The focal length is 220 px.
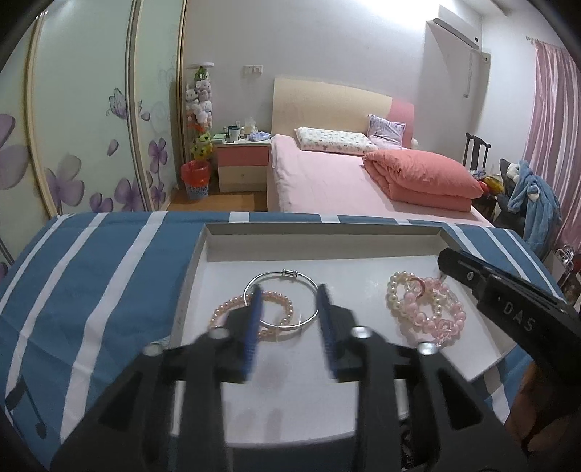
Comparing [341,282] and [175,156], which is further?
[175,156]

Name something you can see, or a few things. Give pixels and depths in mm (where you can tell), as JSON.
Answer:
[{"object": "shallow white tray", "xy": [224, 251], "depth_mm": 240}, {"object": "flowered wardrobe", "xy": [90, 127]}, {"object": "bedside cabinet", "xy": [241, 163], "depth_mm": 1793}, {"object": "red bin", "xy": [195, 180], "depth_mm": 1709}, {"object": "small pink pearl bracelet", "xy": [224, 309]}, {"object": "pink bed", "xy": [326, 182], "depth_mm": 1214}]

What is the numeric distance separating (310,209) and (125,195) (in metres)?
1.10

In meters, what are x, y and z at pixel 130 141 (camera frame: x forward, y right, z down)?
(1.039, -0.998, -0.593)

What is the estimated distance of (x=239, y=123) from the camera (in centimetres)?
188.7

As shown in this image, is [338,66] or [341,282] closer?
[341,282]

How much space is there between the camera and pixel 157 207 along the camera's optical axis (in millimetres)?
1517

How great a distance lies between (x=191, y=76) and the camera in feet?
4.76

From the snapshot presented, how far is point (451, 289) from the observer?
22.2 centimetres

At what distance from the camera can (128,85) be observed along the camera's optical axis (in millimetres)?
824

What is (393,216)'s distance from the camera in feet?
3.26

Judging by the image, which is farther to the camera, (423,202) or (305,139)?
(305,139)

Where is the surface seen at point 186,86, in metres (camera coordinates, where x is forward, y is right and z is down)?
(1.478, -0.909, -1.318)

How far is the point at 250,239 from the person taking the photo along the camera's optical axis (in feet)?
0.80

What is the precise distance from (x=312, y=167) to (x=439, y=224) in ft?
3.61

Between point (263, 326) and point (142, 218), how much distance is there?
0.26m

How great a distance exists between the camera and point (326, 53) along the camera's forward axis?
154.6 cm

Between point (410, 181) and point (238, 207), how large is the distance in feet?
4.15
